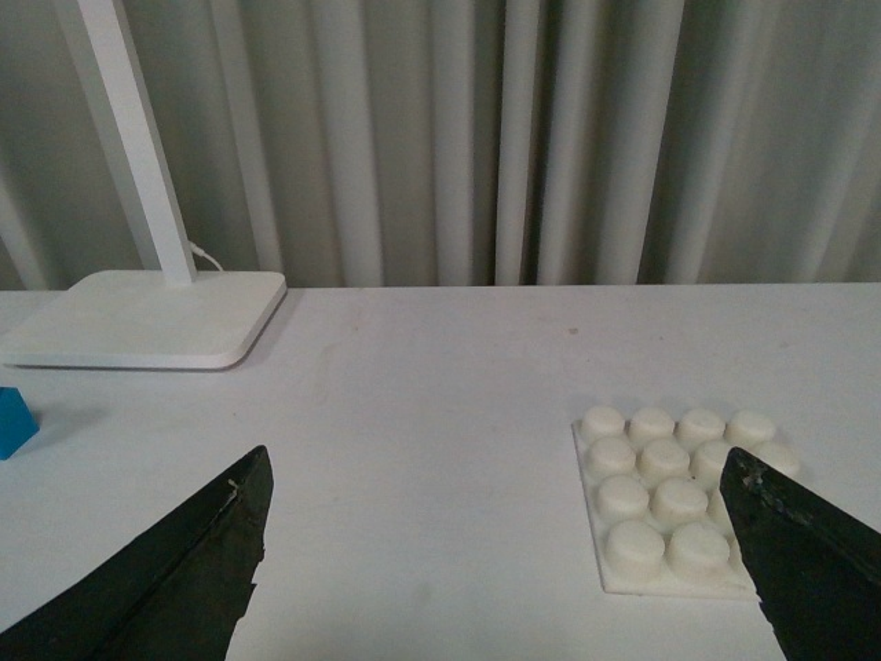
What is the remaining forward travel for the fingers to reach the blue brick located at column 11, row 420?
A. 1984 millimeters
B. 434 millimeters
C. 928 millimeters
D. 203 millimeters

D

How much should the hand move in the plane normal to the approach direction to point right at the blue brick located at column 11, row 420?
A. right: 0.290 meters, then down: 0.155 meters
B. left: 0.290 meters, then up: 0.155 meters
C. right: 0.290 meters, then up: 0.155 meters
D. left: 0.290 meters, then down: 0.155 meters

D

